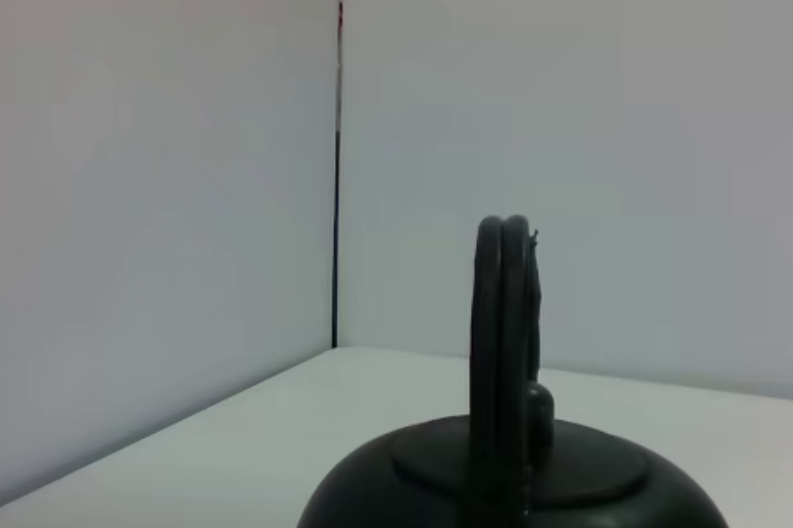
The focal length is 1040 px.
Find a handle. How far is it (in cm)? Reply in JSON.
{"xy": [506, 277], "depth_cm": 26.7}
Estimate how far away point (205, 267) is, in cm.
63.9
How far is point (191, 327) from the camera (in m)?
0.638
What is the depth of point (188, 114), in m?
0.597
